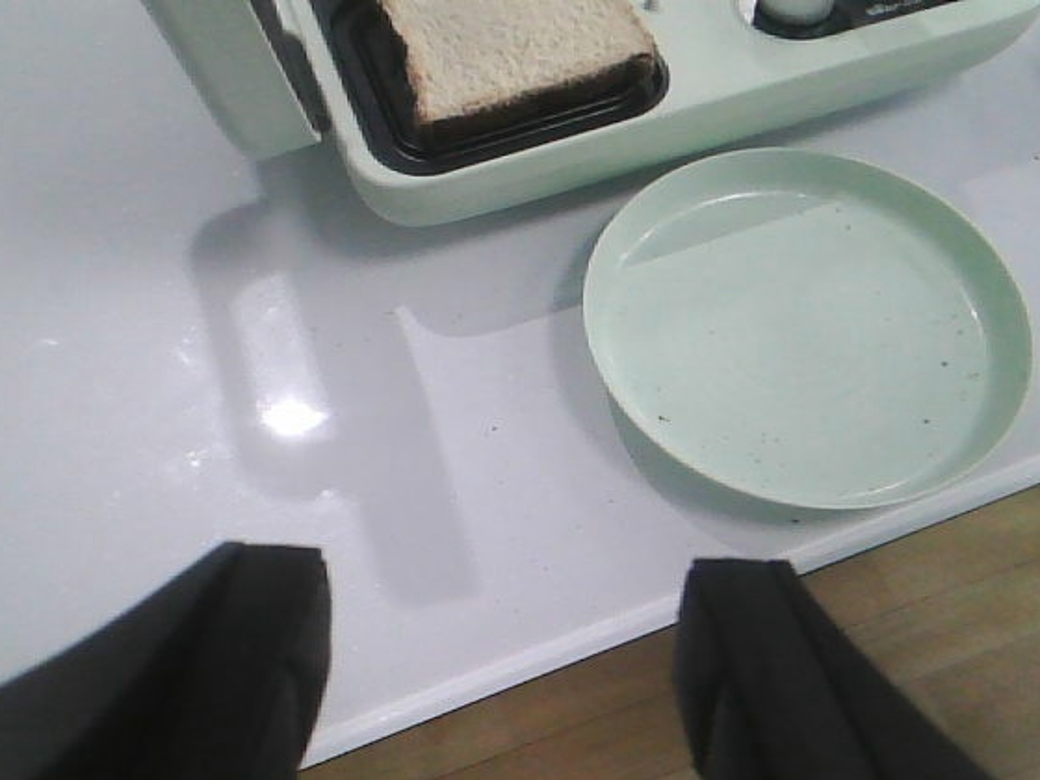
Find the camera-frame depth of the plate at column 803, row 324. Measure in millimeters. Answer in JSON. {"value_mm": 404}
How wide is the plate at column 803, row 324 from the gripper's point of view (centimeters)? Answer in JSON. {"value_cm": 18.5}
